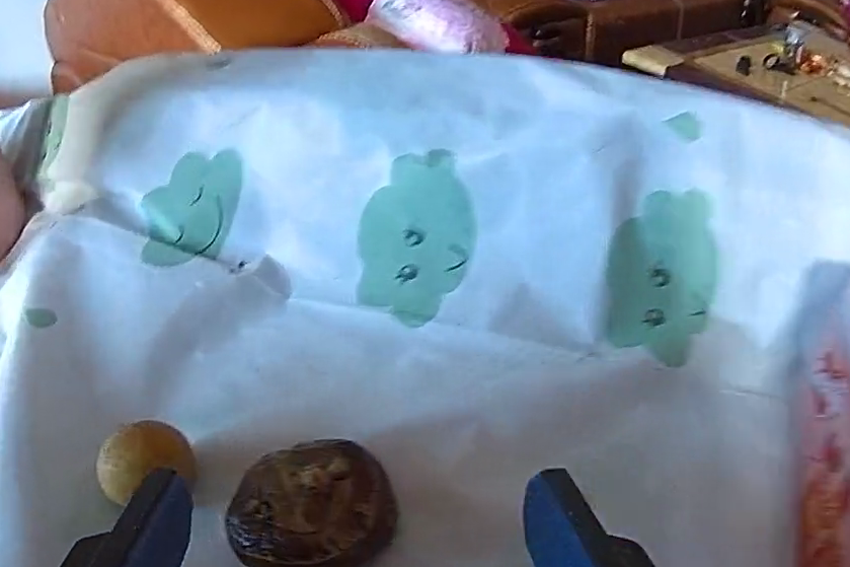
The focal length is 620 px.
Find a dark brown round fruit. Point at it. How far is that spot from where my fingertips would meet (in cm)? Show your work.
Where the fingertips would meet: at (358, 487), depth ≈ 12.9 cm
Dark brown round fruit: at (315, 507), depth ≈ 14.0 cm
Ahead = object depth - fingertip depth = 14.0 - 12.9 = 1.1 cm
Right of the fingertips ≈ -1.0 cm
Down from the fingertips ≈ 0.8 cm
Distance = sqrt(ahead^2 + right^2 + down^2) = sqrt(1.1^2 + (-1.0)^2 + 0.8^2) = 1.7 cm
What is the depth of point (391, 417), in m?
0.18
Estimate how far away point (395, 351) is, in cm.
20.5
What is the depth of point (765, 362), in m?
0.18
